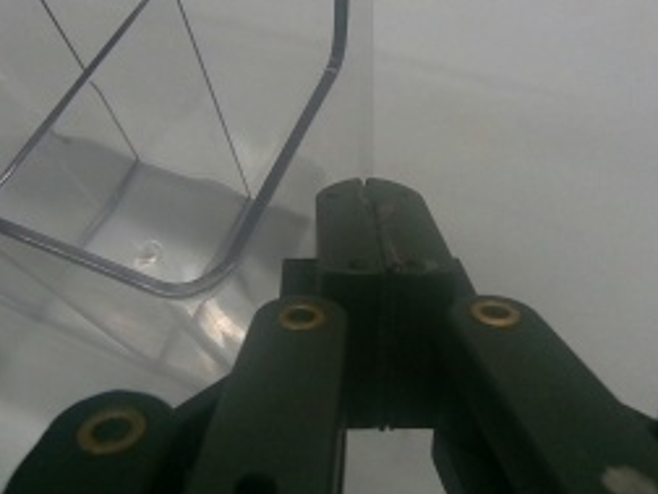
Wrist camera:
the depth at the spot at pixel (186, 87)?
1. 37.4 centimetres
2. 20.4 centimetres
2. 20.4 centimetres
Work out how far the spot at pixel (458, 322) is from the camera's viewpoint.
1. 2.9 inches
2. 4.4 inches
1. 2.9 inches
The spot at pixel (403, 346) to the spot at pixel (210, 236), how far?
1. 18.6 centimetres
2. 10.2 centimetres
2. 10.2 centimetres
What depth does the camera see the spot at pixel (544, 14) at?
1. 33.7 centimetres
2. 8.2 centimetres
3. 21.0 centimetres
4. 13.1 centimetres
3. 21.0 centimetres
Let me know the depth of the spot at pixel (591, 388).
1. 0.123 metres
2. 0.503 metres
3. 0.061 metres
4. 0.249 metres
3. 0.061 metres
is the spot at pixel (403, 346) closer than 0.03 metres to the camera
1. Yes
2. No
2. No
